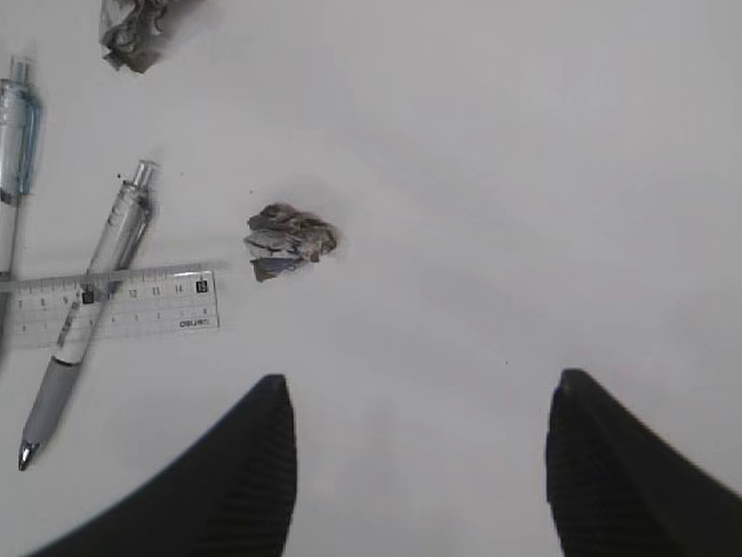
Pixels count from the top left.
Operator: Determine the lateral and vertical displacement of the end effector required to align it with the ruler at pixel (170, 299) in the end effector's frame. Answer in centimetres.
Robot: left 10.5; down 6.4
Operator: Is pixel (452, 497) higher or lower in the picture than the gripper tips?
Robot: lower
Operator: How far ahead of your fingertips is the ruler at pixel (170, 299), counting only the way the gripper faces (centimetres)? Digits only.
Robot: 15.8
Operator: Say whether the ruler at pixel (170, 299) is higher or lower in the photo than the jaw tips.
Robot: higher
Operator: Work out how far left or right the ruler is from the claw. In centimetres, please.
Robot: left 10.5
